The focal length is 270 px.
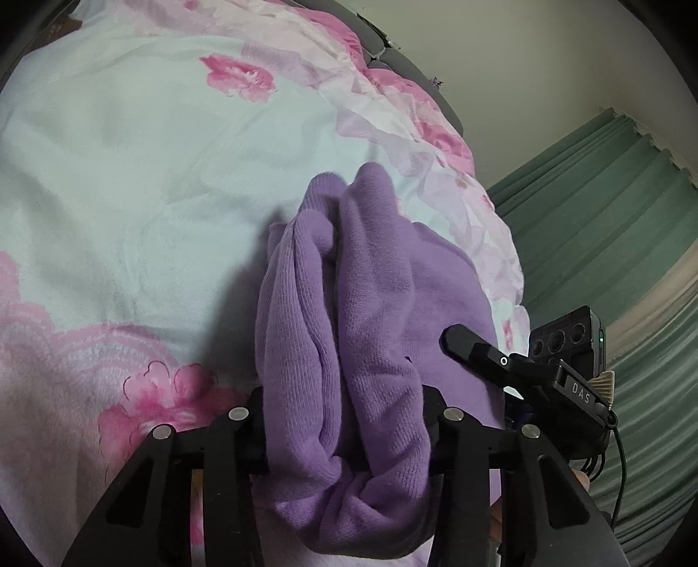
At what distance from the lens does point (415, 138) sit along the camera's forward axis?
16.95 inches

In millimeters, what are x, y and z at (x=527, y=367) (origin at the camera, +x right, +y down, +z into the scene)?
(104, 40, 123)

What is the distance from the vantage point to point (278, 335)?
78 millimetres

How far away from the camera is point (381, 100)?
45.2cm

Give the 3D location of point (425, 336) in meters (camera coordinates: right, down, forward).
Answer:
(0.039, 0.020, 0.128)

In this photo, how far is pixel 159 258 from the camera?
93 millimetres

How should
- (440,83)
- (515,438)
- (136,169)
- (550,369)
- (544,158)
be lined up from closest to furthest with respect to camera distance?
(515,438) < (136,169) < (550,369) < (440,83) < (544,158)

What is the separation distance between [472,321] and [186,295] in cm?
15.7

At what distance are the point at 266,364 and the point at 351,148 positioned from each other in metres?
0.24

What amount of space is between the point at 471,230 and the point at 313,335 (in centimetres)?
47.9

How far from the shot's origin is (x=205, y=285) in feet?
0.35

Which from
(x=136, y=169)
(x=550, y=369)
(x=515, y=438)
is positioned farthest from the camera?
(x=550, y=369)

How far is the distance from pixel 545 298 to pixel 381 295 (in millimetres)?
1857

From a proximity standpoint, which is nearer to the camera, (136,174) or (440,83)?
(136,174)

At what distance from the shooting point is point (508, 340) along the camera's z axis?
440 mm

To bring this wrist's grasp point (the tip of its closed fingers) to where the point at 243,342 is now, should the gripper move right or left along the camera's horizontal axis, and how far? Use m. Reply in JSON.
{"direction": "left", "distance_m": 0.047}

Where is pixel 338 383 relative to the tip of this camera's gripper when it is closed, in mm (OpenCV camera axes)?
(-2, -8, -52)

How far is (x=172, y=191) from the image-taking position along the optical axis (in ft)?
0.34

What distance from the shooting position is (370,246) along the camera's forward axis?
0.10 m

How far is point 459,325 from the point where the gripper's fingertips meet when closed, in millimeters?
67

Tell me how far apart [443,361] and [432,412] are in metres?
0.05

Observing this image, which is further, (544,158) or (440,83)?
(544,158)

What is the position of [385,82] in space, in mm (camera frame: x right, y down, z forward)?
(142, -758, 721)

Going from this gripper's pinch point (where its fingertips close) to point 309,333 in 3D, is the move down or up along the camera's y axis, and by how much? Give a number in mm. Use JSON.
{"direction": "up", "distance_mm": 23}

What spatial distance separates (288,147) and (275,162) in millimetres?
22

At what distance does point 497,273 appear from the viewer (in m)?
0.52

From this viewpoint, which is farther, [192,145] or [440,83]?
[440,83]
